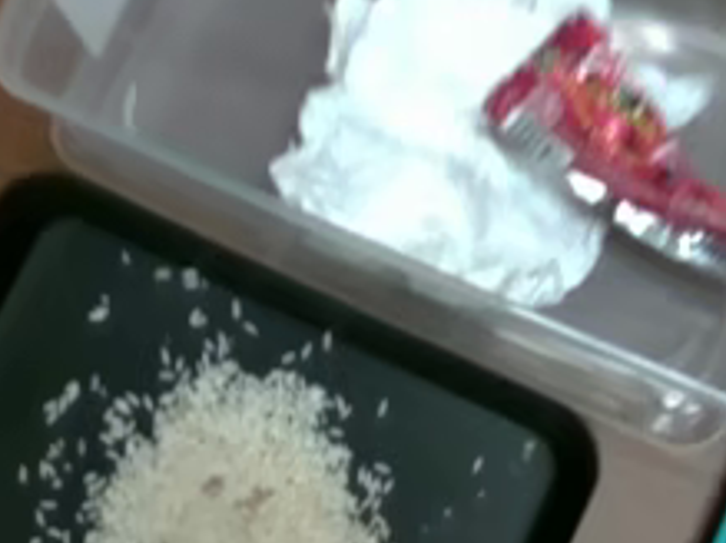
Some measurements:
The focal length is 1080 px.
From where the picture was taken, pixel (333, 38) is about 47.2 cm away.
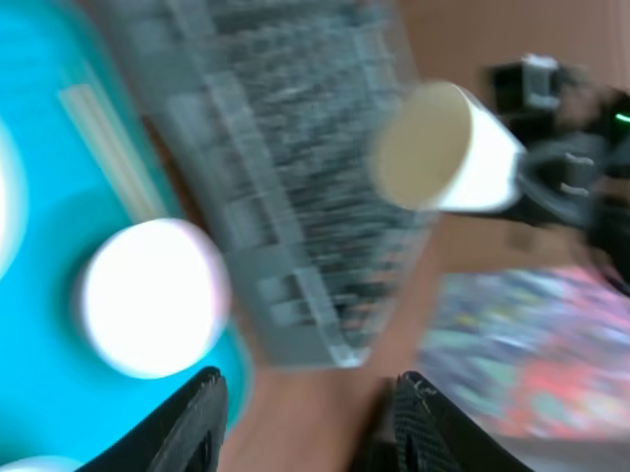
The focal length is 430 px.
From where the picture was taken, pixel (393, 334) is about 78.3 cm away.
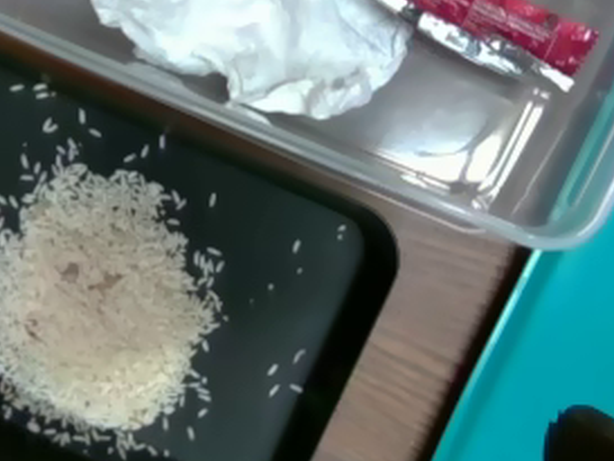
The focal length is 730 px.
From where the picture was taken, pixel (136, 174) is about 35.3 cm away.
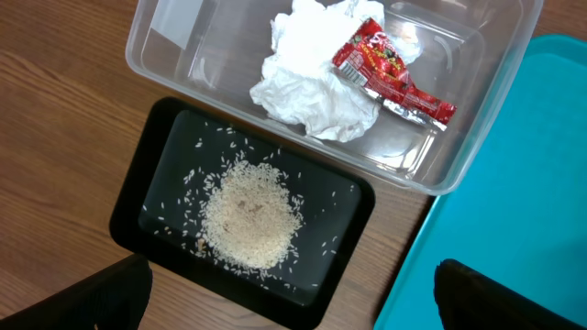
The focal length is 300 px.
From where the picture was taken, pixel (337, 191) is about 35.5 cm away.
